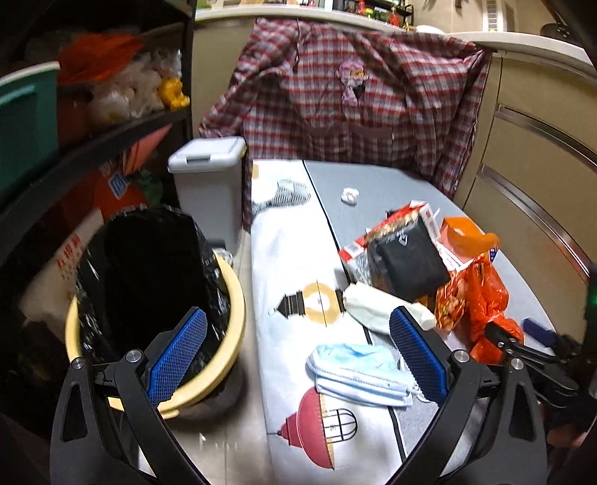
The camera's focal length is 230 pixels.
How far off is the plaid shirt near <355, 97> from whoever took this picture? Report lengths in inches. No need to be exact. around 23 inches
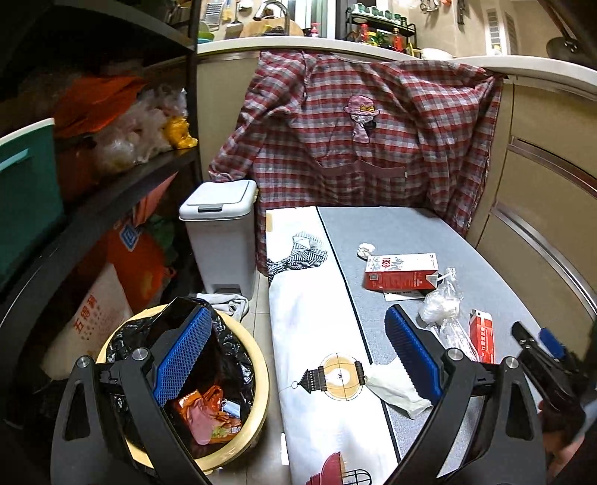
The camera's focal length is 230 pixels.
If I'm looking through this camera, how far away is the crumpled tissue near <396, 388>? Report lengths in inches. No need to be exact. around 8 inches
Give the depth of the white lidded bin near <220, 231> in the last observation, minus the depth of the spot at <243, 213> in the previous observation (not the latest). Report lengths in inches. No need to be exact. -8 inches
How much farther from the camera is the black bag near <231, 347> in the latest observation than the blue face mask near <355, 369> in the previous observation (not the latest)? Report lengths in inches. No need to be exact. 5 inches
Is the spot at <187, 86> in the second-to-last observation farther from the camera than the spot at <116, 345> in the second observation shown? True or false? true
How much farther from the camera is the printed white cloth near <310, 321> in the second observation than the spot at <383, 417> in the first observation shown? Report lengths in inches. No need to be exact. 6 inches
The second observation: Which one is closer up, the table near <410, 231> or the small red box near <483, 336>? the small red box
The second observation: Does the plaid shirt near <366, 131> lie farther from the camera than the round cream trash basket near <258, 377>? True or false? true
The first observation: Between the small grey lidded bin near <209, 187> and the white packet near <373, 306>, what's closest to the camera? the white packet
